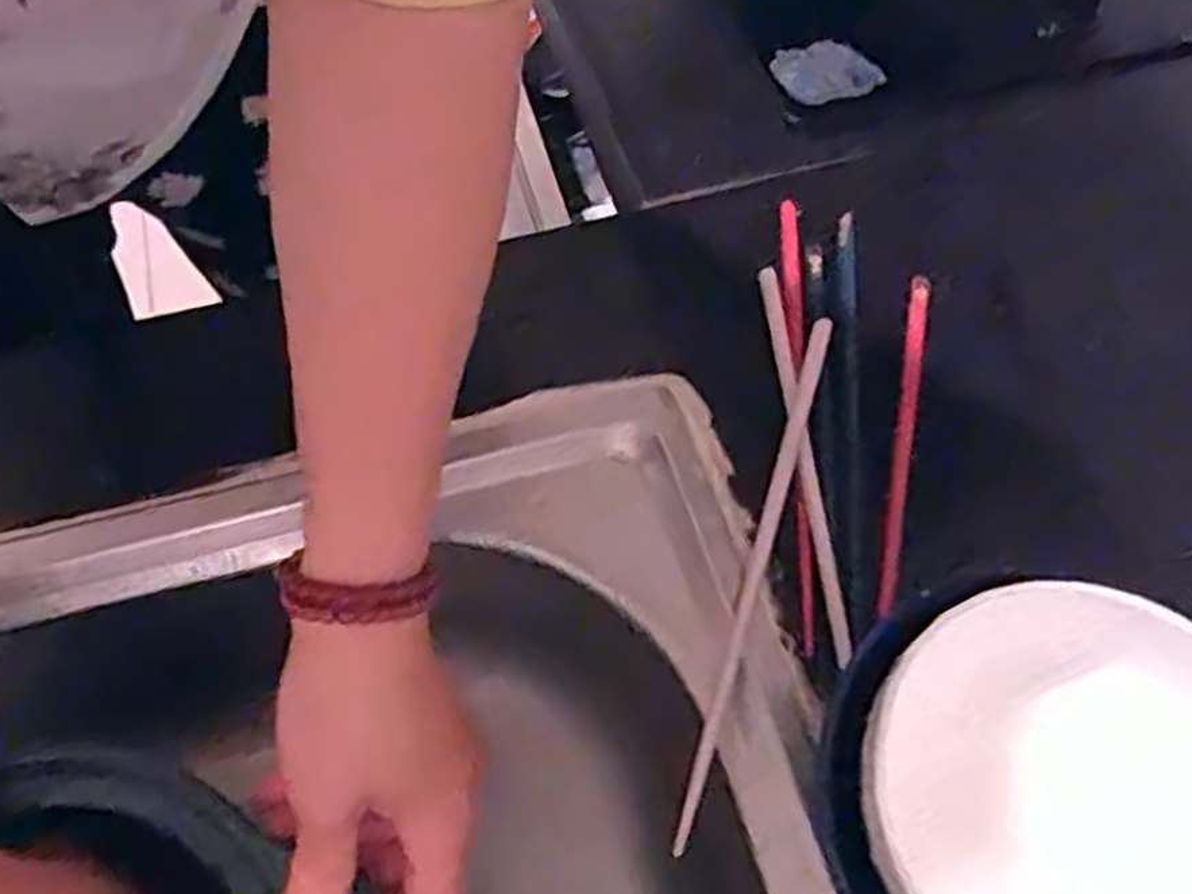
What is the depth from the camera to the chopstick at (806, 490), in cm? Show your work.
Opposite edges: (765, 267), (844, 665)
Actual size parallel to the image plane ≈ 18.8 cm
Size in pixels = sqrt((844 - 765)^2 + (665 - 267)^2) = 406 px
Focal length ≈ 980 px
Distance = focal length * actual size / size in pixels = 980 * 18.8 / 406 = 45.4 cm
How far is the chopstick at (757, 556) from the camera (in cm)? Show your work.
Opposite edges: (827, 317), (676, 857)
Actual size parallel to the image plane ≈ 24.6 cm
Size in pixels = sqrt((827 - 676)^2 + (857 - 317)^2) = 561 px
Distance = focal length * actual size / size in pixels = 980 * 24.6 / 561 = 43.0 cm
